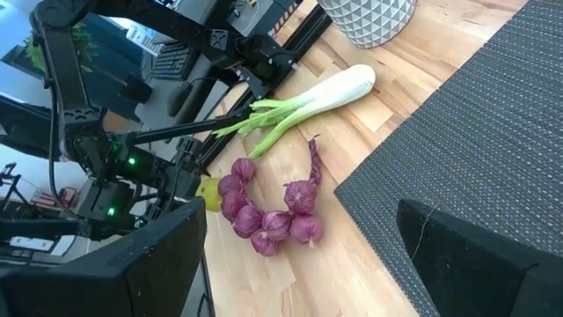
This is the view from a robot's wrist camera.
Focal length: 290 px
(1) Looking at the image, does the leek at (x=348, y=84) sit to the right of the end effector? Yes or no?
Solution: Yes
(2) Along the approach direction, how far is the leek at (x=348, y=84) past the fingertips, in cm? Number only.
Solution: 37.9
